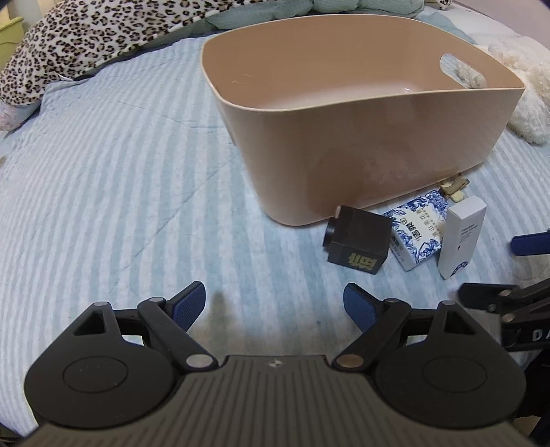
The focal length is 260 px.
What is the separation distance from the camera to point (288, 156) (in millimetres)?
133

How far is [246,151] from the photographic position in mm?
142

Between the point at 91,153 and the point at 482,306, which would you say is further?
the point at 91,153

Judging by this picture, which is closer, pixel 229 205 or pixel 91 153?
pixel 229 205

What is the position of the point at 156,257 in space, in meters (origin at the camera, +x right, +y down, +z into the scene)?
(-0.100, 0.028, 0.199)

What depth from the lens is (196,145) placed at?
0.268 metres

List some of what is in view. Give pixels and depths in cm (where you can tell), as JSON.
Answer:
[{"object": "blue-and-white patterned box", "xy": [416, 230], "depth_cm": 17.1}, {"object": "leopard-print blanket", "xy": [69, 41]}, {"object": "fluffy white plush", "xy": [526, 92]}, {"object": "black cube-shaped box", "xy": [355, 242], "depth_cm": 15.7}, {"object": "beige hair clip", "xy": [453, 187], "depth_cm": 20.3}, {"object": "tan plastic bin", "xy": [361, 147], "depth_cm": 13.5}]

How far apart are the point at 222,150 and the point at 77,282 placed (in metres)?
0.202

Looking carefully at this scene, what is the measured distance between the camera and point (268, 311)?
0.170 metres

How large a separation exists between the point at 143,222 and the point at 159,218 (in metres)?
0.017

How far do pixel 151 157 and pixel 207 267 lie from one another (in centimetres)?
16.2

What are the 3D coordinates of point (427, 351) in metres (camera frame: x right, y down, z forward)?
(0.043, 0.036, 0.057)

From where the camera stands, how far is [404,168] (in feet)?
0.548

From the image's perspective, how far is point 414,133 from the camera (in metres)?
0.134

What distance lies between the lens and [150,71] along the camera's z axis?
0.440m

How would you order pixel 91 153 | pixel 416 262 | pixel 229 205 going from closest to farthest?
pixel 416 262 < pixel 229 205 < pixel 91 153

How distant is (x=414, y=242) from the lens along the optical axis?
166 millimetres

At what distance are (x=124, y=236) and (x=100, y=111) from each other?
32.4 centimetres
